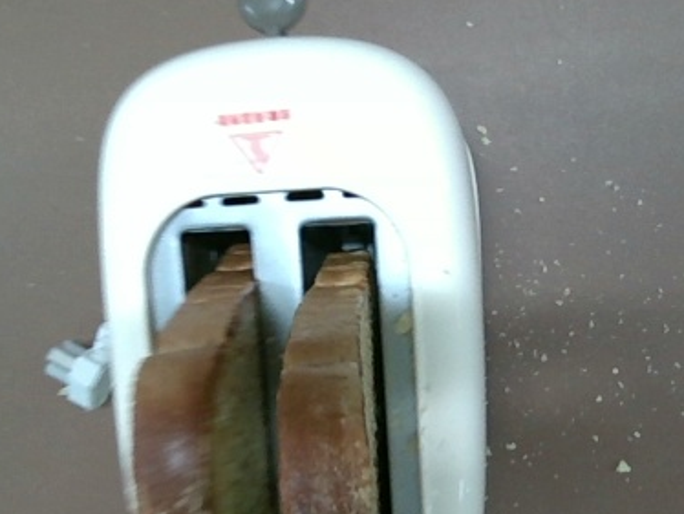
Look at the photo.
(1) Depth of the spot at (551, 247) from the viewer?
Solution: 14.9 in
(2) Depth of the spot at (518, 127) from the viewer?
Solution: 14.8 in
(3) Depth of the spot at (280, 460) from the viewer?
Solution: 5.3 in
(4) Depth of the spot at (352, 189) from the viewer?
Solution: 9.1 in
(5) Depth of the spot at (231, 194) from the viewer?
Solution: 9.3 in
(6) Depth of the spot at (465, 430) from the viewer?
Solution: 9.2 in
